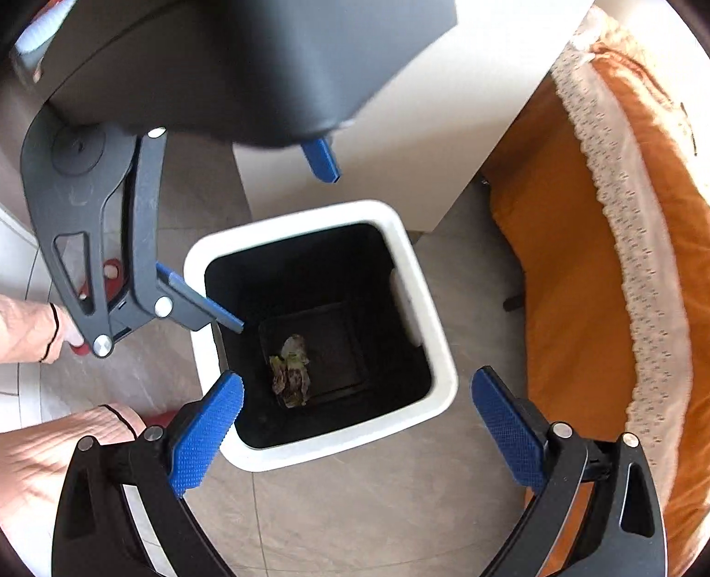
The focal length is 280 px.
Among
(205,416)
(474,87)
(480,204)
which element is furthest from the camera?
(480,204)

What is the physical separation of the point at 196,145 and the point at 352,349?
26.58 inches

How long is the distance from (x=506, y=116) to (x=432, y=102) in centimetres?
9.1

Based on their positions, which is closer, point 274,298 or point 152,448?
point 152,448

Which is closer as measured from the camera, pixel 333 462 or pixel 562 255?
pixel 562 255

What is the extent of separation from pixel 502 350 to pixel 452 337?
0.134 metres

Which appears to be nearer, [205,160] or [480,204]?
[205,160]

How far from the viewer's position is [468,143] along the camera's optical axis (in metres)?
0.300

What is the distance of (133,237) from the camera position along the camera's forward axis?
7.1 cm

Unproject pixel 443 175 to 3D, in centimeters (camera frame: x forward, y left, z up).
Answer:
(36.3, -12.3, 16.0)

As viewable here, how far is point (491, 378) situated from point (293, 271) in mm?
287

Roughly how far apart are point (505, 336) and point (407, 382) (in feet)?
1.272

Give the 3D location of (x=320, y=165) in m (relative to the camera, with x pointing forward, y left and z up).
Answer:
(0.155, 0.020, 0.072)

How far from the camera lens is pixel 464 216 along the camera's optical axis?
2.173 ft

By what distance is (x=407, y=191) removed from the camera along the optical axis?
0.405m

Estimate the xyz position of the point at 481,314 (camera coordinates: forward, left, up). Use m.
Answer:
(0.580, -0.280, -0.055)

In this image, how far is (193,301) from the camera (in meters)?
0.099

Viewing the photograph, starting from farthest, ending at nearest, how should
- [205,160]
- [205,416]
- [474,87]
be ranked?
[205,160], [474,87], [205,416]

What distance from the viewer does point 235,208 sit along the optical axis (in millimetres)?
575

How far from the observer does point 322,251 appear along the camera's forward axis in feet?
1.040

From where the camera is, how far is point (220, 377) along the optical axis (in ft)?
0.311

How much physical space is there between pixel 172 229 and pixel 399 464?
684 millimetres

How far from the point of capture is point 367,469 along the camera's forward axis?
0.440 meters
